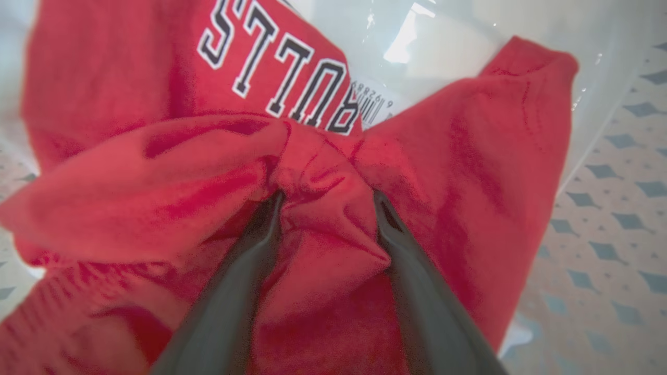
What depth would a depth sensor at the camera report for the spot at [586, 163], in metres?

0.136

how far the spot at [576, 178] from the spot at [586, 163]
(in metres)

0.010

What's the depth to the spot at [576, 178], in metres?

0.137

